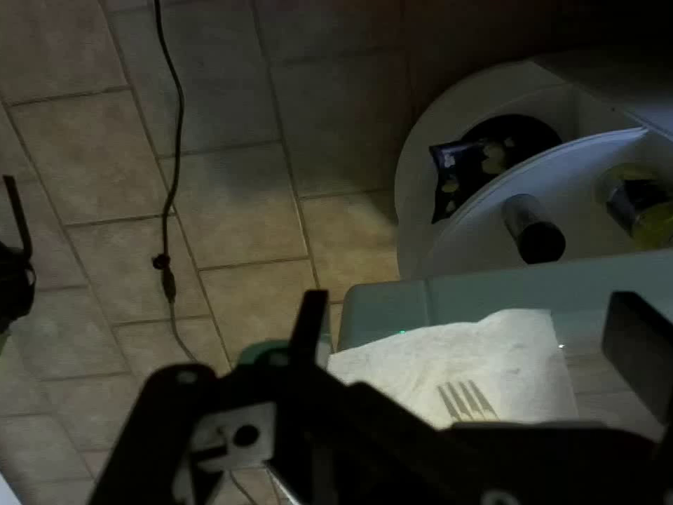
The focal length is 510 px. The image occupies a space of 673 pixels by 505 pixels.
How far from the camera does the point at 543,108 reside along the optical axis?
2.503 ft

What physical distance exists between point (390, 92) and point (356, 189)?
23.5 centimetres

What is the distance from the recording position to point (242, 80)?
1.13 metres

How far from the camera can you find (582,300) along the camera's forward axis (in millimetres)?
269

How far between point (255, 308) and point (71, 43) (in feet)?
2.44

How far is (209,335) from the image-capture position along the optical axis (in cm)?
148.4

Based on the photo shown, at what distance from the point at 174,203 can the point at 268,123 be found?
0.32 metres

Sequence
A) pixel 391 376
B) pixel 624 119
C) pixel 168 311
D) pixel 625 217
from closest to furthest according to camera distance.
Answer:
pixel 391 376 → pixel 625 217 → pixel 624 119 → pixel 168 311

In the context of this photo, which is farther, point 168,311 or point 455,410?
point 168,311

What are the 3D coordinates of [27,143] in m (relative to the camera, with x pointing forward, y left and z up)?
(1.257, 0.721, 0.256)

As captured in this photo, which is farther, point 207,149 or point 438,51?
point 207,149

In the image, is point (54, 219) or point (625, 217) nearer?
point (625, 217)

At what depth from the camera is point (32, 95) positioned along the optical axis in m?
1.20

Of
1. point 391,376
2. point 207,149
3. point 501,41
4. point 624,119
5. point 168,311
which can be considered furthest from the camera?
point 168,311

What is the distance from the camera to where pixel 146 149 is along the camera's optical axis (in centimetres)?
123.1

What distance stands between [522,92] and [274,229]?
2.303ft

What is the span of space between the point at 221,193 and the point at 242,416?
119.4 centimetres

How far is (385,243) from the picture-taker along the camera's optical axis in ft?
4.21

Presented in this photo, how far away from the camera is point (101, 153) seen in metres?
1.25

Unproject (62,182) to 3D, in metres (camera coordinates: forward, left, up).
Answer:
(1.296, 0.662, 0.171)

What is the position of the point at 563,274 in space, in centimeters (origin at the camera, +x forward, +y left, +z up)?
(29.1, -13.2, -1.3)

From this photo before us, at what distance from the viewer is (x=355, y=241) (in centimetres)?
129.2

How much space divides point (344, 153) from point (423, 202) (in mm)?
429
